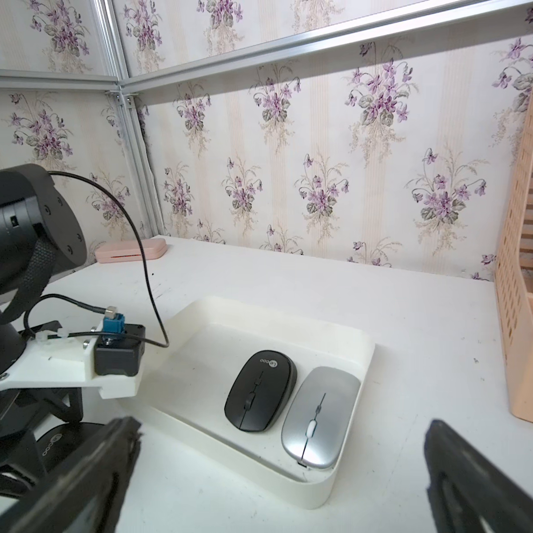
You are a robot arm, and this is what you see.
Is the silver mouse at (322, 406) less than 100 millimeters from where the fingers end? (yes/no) No.
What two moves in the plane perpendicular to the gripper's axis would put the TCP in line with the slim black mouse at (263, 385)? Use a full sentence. In the gripper frame, pointing the fingers straight at the slim black mouse at (263, 385) calls for a shift of 8 millimeters left and 160 millimeters down.
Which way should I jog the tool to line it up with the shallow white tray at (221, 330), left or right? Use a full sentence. The shallow white tray at (221, 330) is positioned to the gripper's left.
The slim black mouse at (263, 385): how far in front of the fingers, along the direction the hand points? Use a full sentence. Moving straight along its axis, the tool tip reaches the level of the slim black mouse at (263, 385) after 167 millimeters.
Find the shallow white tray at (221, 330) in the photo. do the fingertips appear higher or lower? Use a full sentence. The fingertips are lower in the photo.
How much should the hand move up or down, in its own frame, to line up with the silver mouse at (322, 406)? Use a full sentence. The gripper's vertical error to the silver mouse at (322, 406), expressed in its own frame, is 164 millimeters down.
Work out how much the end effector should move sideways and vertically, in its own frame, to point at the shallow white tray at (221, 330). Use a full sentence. Aligning the claw with the shallow white tray at (221, 330) in gripper coordinates takes 75 millimeters left and 196 millimeters down.
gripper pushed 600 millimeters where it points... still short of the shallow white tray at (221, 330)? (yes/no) No.
